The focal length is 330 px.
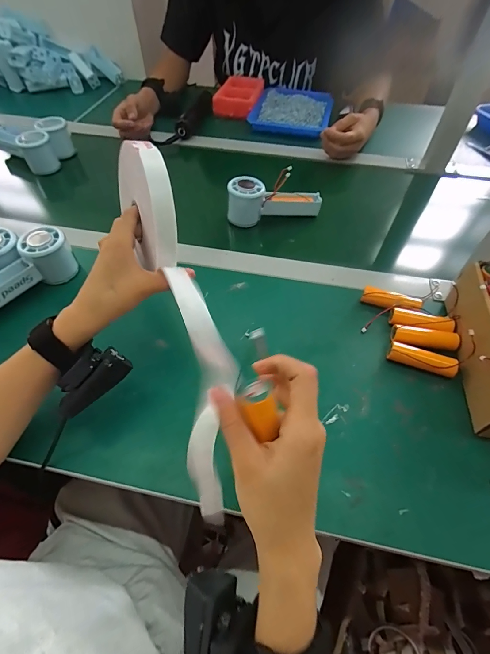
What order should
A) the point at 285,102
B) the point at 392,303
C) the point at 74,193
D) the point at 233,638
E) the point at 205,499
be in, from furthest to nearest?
the point at 285,102
the point at 74,193
the point at 392,303
the point at 205,499
the point at 233,638

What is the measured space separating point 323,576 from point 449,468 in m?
0.29

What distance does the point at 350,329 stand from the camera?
1.363ft

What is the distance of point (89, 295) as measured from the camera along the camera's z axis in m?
0.29

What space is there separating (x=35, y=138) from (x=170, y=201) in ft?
1.57

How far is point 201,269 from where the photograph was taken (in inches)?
18.82

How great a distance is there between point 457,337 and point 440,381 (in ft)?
0.19

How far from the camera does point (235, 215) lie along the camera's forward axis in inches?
20.81

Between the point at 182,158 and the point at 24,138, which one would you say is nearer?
the point at 24,138

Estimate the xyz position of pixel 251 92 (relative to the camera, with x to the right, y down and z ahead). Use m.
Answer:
(0.015, -0.541, 0.756)

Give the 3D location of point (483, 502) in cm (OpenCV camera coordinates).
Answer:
(21.9, 16.1, 30.1)

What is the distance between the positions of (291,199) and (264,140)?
28.5 centimetres

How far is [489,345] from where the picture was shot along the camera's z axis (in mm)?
329

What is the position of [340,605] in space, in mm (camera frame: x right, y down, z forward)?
(163, 473, 556)

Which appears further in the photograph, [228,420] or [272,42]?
[272,42]

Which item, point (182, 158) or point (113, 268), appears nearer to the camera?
point (113, 268)

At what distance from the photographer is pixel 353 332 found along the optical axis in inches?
16.25

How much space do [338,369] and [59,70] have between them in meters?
1.02

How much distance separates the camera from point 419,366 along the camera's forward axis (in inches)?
14.62

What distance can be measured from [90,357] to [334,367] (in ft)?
0.86

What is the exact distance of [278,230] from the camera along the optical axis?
567 millimetres

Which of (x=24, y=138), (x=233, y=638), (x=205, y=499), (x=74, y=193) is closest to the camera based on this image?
(x=233, y=638)

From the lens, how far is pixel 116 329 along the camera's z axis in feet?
1.33
